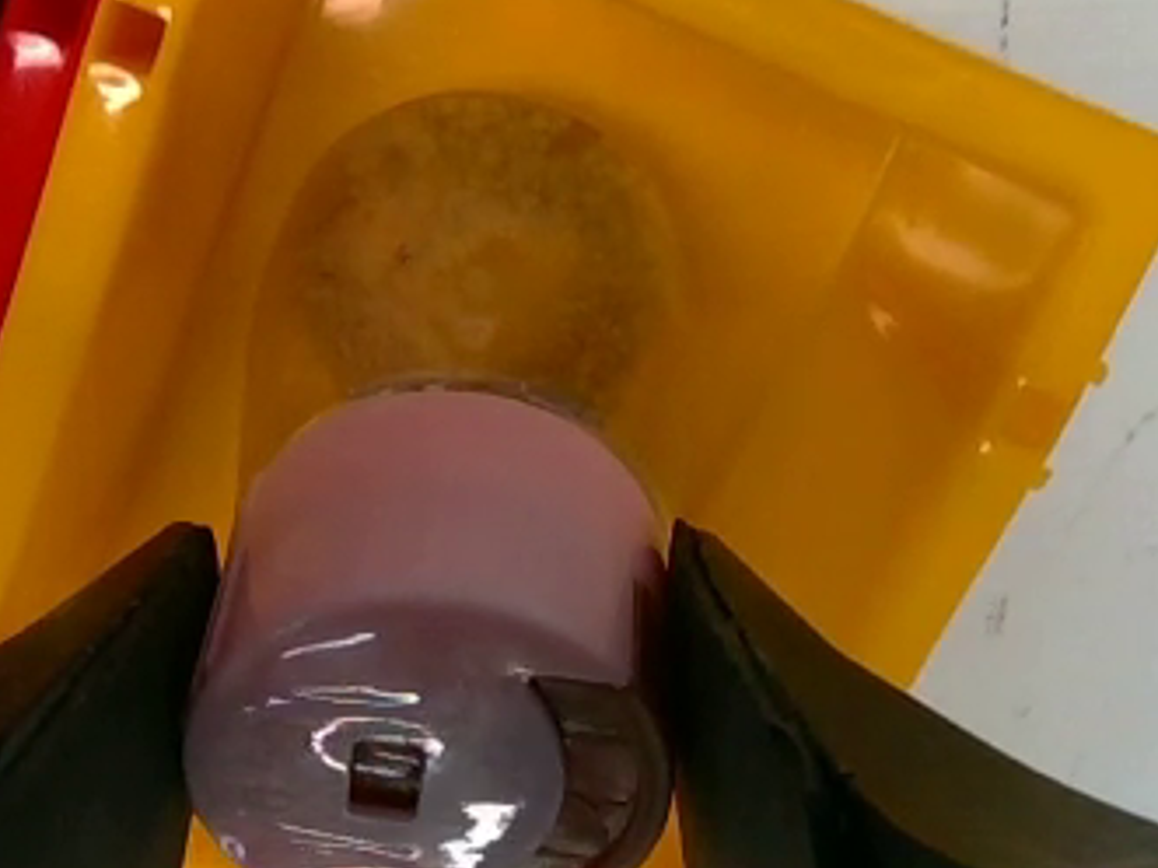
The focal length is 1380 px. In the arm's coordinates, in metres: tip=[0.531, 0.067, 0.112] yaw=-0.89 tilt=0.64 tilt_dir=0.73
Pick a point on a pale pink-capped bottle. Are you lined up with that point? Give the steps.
Pale pink-capped bottle: at (432, 663)
Spot straight below the gripper: (443, 554)
Gap right in the picture ≈ 0.001 m
Gap up in the picture ≈ 0.000 m
Picture right, in the arm's axes = (cos(yaw), sin(yaw)) = (cos(-0.89), sin(-0.89)) = (0.629, -0.777)
Picture up, in the arm's axes = (-sin(yaw), cos(yaw)) = (0.777, 0.629)
Move = gap right * picture right + gap up * picture up = 0.001 * (0.629, -0.777) + 0.000 * (0.777, 0.629) = (0.001, -0.001) m
Target = tip + move = (0.531, 0.067) + (0.001, -0.001) = (0.532, 0.066) m
Length of the move = sqrt(0.001^2 + (-0.001)^2) = 0.001 m
Lined up (within 0.02 m)? 0.001 < 0.02, so yes
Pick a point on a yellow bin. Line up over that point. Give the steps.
Yellow bin: at (925, 295)
Spot straight below the gripper: (443, 554)
Gap right in the picture ≈ 0.062 m
Gap up in the picture ≈ 0.021 m
Picture right, in the arm's axes = (cos(yaw), sin(yaw)) = (cos(-0.89), sin(-0.89)) = (0.629, -0.777)
Picture up, in the arm's axes = (-sin(yaw), cos(yaw)) = (0.777, 0.629)
Move = gap right * picture right + gap up * picture up = 0.062 * (0.629, -0.777) + 0.021 * (0.777, 0.629) = (0.055, -0.035) m
Target = tip + move = (0.531, 0.067) + (0.055, -0.035) = (0.586, 0.032) m
Length of the move = sqrt(0.055^2 + (-0.035)^2) = 0.065 m
Lined up to begin with (within 0.02 m)? 0.065 >= 0.02, so no
